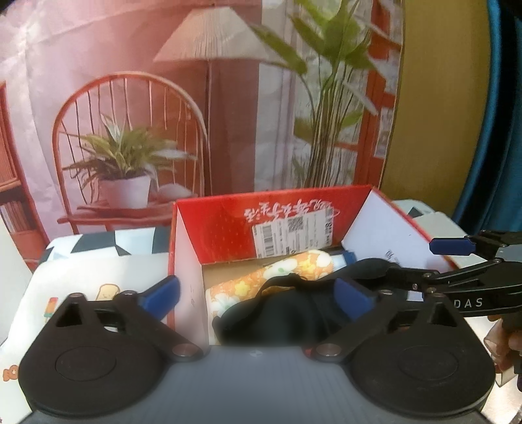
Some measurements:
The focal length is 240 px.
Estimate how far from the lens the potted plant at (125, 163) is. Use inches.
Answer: ~20.5 inches
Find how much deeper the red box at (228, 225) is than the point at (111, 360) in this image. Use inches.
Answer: ~11.6 inches
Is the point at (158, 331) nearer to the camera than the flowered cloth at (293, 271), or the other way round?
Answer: The point at (158, 331)
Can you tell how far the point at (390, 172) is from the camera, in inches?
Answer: ~26.1 inches
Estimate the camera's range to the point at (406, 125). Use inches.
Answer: ~22.3 inches
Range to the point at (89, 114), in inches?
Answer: ~16.9 inches
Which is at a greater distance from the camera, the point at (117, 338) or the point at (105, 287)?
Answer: The point at (105, 287)
